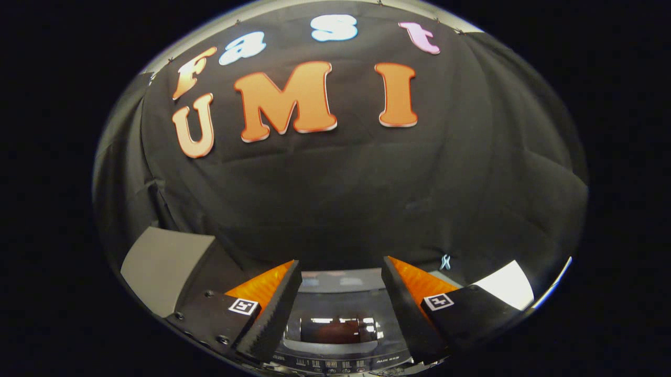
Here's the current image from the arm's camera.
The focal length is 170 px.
Operator: Where along the depth axis is the black cloth wall near (335, 199), counting from the camera? Answer in inches.
Robot: It's roughly 28.1 inches from the lens.
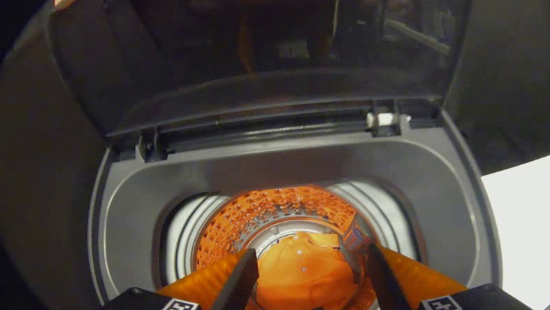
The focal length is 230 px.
Operator: Where along the depth axis is the point at (434, 299), counting from the camera? Answer in inches.
Robot: It's roughly 2.2 inches from the lens.
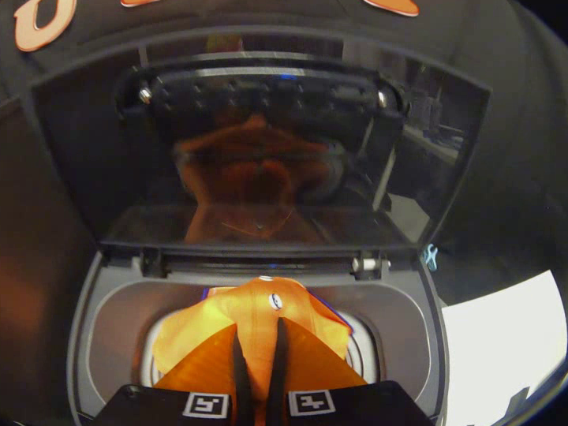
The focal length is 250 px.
Operator: Where along the depth axis is the point at (236, 260), counting from the camera? Answer in inches.
Robot: It's roughly 9.8 inches from the lens.
